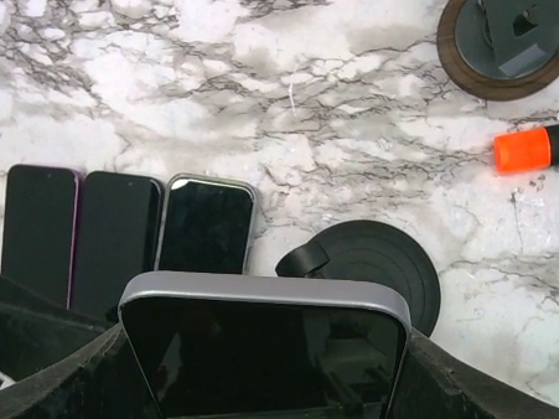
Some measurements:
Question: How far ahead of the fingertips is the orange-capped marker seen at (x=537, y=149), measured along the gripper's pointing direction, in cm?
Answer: I'd say 18.9 cm.

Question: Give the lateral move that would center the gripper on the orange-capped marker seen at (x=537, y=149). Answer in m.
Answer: 0.175 m right, more or less.

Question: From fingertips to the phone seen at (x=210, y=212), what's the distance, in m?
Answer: 0.242 m from the fingertips.

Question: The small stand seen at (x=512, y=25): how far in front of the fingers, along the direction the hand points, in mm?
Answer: 203 mm.

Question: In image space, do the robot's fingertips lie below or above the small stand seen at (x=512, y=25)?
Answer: In the 2D image, the robot's fingertips are below the small stand seen at (x=512, y=25).

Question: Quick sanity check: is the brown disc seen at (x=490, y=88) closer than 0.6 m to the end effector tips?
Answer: yes

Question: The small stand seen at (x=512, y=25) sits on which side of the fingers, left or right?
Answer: I'm going with right.

